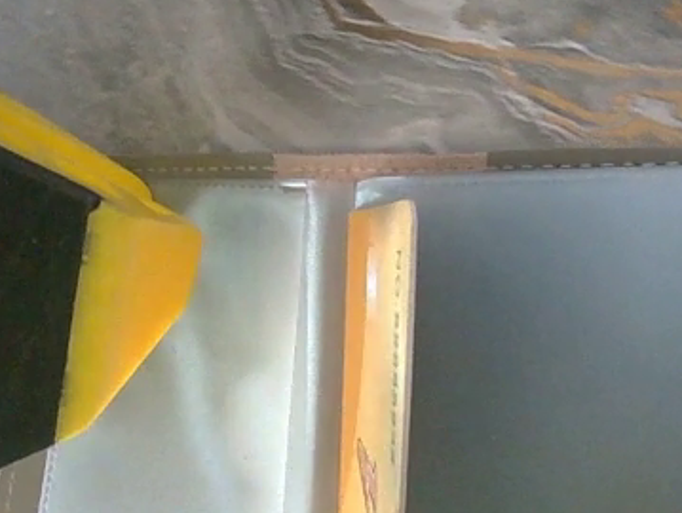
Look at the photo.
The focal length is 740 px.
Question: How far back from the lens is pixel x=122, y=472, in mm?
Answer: approx. 156 millimeters

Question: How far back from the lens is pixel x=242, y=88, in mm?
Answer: approx. 147 millimeters

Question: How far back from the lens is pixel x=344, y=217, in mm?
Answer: approx. 134 millimeters

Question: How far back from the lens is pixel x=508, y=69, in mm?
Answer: approx. 126 millimeters

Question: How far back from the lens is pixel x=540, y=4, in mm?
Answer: approx. 124 millimeters

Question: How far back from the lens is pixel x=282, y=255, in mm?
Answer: approx. 141 millimeters

